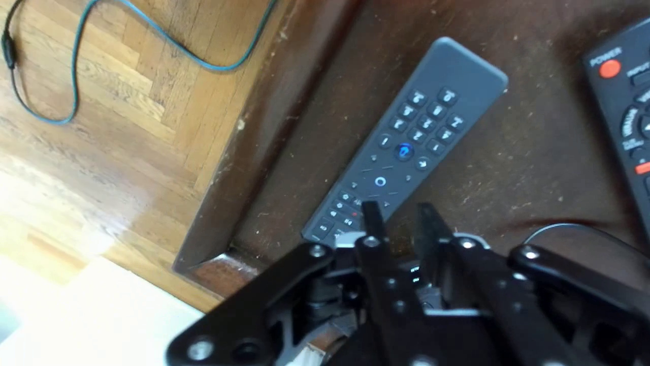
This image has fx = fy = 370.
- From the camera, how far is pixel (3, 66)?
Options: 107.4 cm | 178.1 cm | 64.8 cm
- 107.4 cm
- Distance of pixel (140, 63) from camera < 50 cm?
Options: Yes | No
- No
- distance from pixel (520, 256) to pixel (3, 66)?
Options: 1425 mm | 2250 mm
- 1425 mm
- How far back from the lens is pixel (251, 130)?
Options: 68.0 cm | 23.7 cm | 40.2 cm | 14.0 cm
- 23.7 cm
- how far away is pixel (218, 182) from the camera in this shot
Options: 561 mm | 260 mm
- 260 mm
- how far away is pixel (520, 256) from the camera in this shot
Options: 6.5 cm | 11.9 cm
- 11.9 cm
